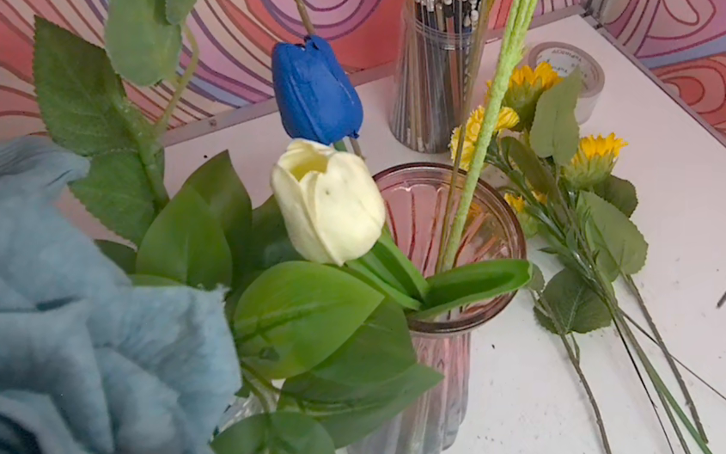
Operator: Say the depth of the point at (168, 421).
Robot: approximately 0.118 m
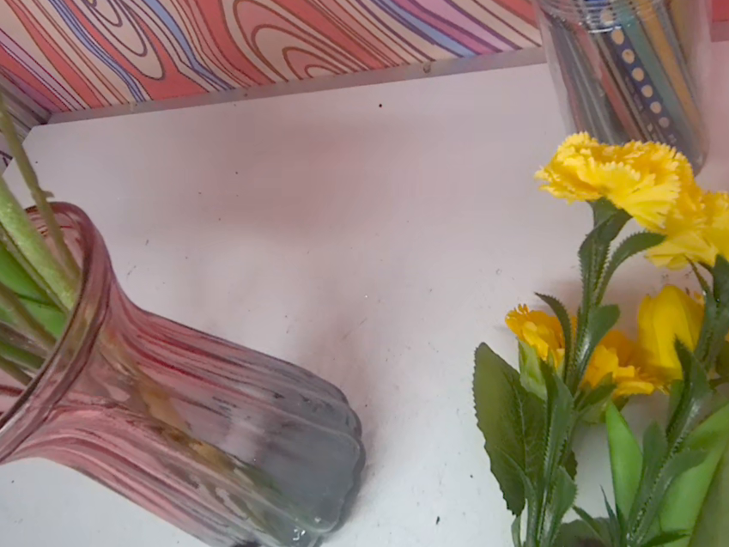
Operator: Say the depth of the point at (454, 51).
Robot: approximately 0.517 m
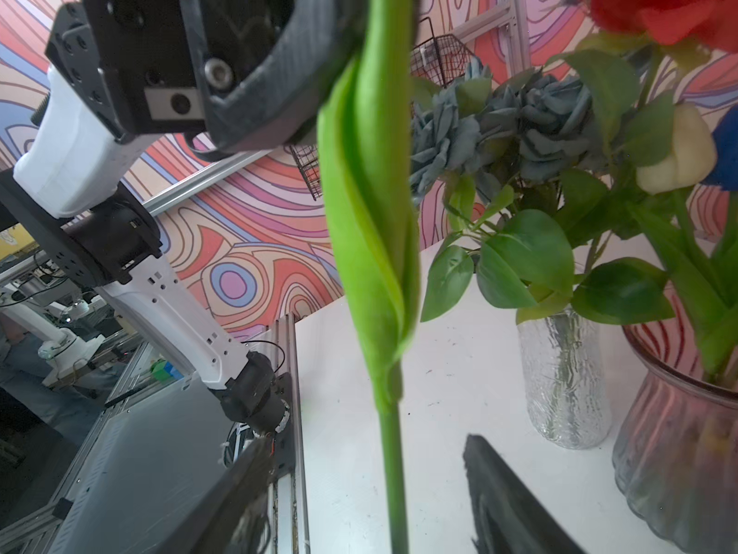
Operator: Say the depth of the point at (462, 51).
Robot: approximately 0.646 m
